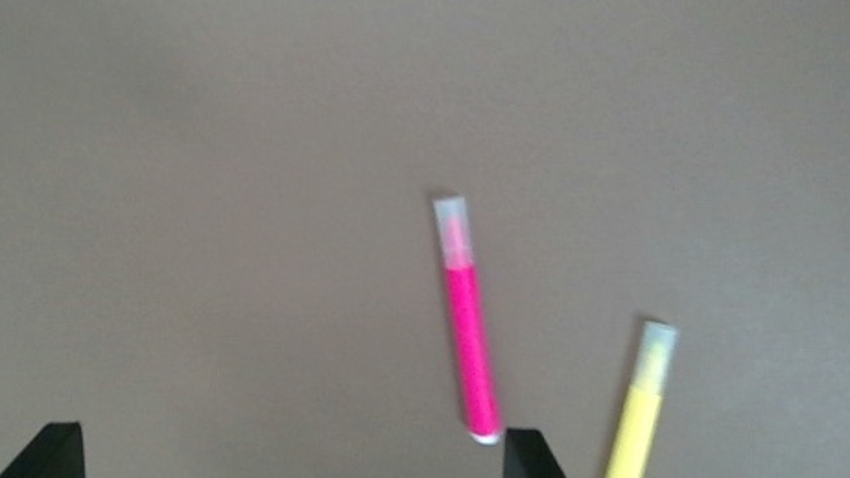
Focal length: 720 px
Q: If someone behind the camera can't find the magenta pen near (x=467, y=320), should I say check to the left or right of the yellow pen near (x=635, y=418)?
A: left
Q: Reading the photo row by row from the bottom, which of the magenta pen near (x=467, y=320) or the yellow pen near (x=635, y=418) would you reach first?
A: the yellow pen
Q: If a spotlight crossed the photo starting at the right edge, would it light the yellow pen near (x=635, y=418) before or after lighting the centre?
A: before
